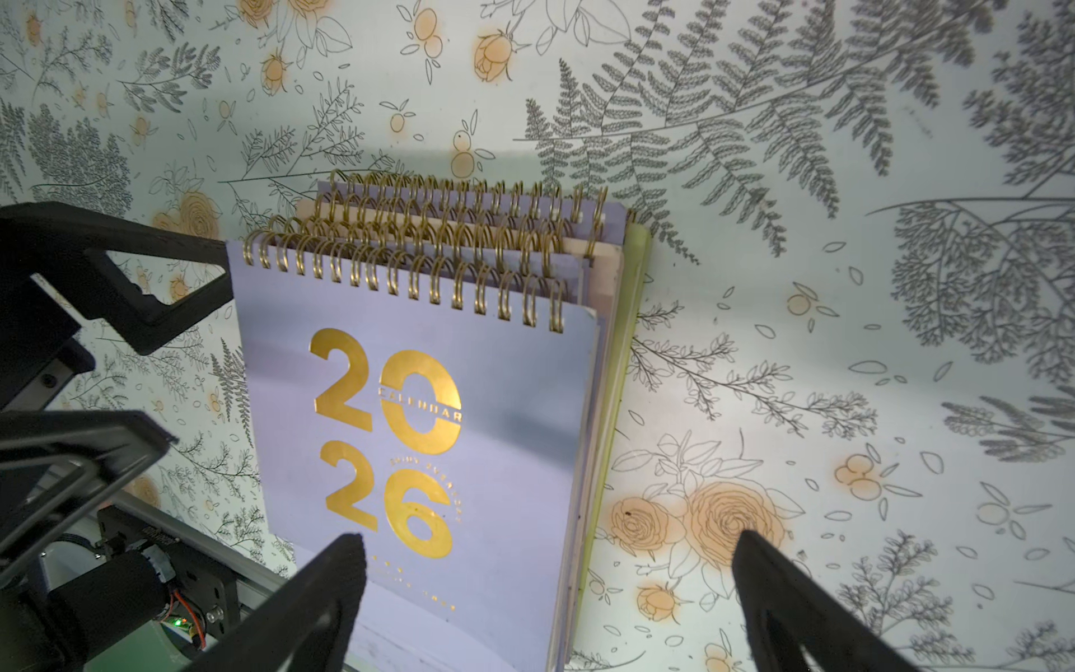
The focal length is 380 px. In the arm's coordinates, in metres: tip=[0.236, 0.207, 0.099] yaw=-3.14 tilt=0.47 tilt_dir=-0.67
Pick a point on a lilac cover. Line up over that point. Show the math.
Lilac cover: pixel (520, 369)
Where the gripper would land: (573, 499)
Gap right in the picture: about -0.016 m
Gap up in the picture: about 0.038 m
Picture right, in the arm's axes = (cos(yaw), sin(yaw)) = (cos(-3.14), sin(-3.14)) = (-1.000, -0.002)
Picture up, in the arm's axes = (-sin(yaw), cos(yaw)) = (0.002, -1.000)
Move = gap right * picture right + gap up * picture up = -0.016 * (-1.000, -0.002) + 0.038 * (0.002, -1.000) = (0.016, -0.038) m
Target = tip + move = (0.236, 0.207) + (0.016, -0.038) = (0.252, 0.169) m
Length of the move = sqrt(0.016^2 + (-0.038)^2) = 0.041 m
Lined up already (within 0.02 m)? 0.041 >= 0.02, so no
